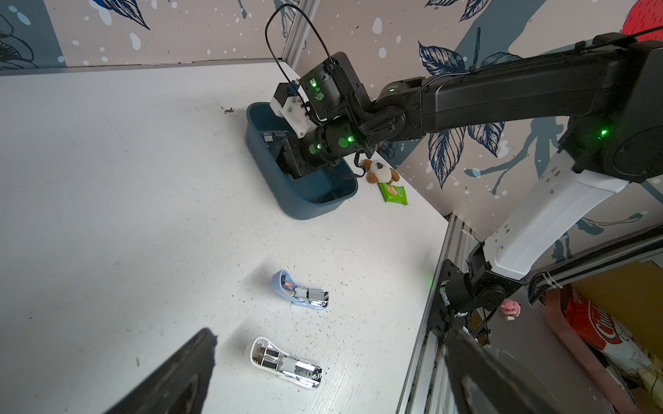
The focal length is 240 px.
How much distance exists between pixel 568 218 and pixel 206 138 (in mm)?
571

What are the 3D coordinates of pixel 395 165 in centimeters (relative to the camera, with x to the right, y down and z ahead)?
(21.1, -12.9, 78.4)

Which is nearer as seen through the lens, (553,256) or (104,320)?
(104,320)

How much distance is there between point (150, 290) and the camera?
0.277m

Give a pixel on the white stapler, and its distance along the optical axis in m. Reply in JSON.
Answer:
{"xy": [285, 365], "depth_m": 0.289}

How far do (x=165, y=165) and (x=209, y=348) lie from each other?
370 mm

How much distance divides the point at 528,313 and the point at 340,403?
0.605 m

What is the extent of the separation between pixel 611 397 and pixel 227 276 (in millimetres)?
937

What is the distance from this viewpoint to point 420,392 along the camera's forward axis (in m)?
0.376

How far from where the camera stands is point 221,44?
597 millimetres

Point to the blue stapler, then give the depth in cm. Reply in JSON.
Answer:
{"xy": [300, 294], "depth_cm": 34.7}

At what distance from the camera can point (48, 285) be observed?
24.0 centimetres

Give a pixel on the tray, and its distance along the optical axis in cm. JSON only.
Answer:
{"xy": [307, 209], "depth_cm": 40.2}

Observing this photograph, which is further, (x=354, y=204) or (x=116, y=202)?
(x=354, y=204)

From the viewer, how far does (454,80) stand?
10.74 inches

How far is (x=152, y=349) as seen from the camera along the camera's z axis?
25.2cm

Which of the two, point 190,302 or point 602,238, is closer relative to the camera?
point 190,302

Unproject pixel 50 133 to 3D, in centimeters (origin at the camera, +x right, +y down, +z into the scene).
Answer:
(-38.0, -9.3, 31.5)

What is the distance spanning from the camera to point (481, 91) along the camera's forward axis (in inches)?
10.14

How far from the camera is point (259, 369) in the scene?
28.8 cm
